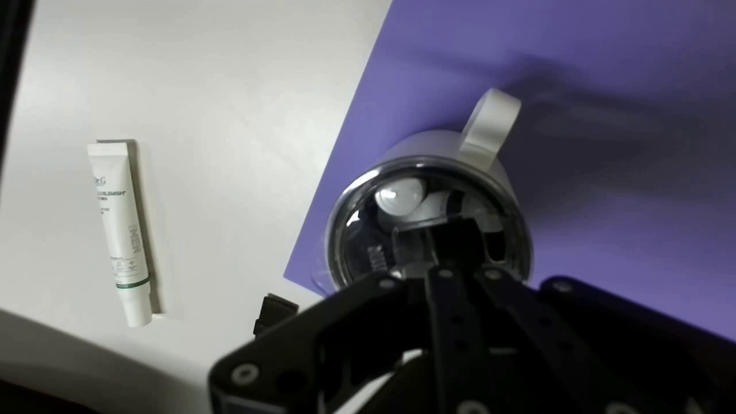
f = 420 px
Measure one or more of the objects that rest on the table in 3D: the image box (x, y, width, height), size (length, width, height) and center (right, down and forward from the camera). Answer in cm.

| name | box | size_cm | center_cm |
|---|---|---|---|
| white cream tube | [88, 143, 64, 184] | [14.1, 2.9, 2.0] | [-18.1, 2.3, 32.1] |

